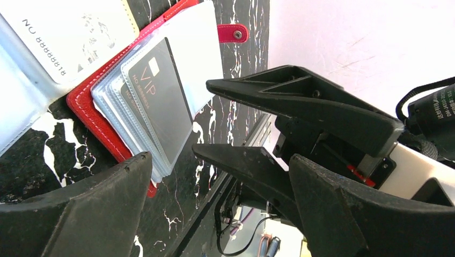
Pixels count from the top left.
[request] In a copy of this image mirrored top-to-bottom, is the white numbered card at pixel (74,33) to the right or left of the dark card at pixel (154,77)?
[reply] Left
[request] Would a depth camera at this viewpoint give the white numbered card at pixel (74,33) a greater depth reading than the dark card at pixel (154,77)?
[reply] No
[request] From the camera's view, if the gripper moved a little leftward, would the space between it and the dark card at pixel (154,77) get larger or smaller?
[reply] Smaller
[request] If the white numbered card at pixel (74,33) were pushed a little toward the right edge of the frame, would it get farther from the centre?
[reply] No
